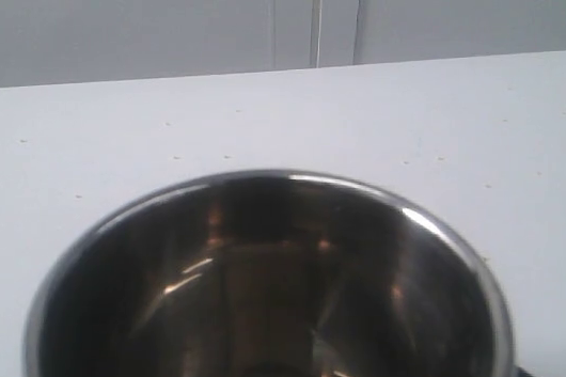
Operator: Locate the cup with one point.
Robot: <270, 352>
